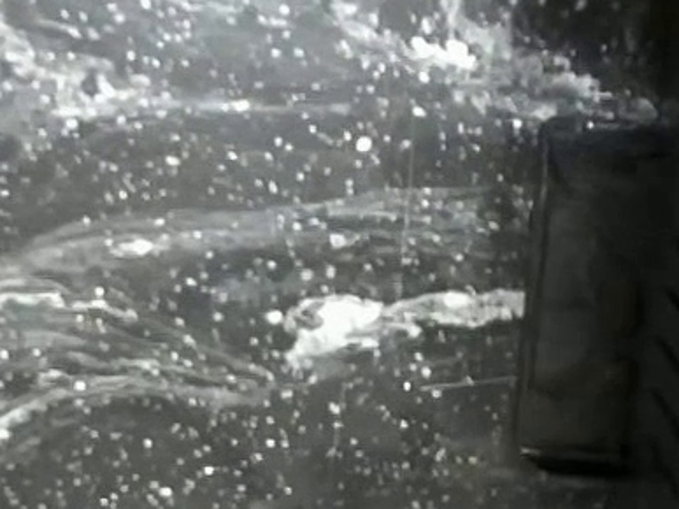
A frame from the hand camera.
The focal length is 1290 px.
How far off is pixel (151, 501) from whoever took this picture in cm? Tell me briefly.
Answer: 27.7 cm or so.
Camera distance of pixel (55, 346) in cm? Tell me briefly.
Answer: It's about 26.7 cm away.
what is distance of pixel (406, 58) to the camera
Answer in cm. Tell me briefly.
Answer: That's 25.2 cm.
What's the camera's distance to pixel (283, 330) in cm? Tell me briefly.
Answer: 26.6 cm, roughly.
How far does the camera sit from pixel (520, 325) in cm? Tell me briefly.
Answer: 26.5 cm, roughly.
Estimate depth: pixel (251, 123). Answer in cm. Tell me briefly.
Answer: Depth: 25.5 cm.
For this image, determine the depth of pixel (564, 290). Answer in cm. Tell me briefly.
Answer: 26.3 cm.
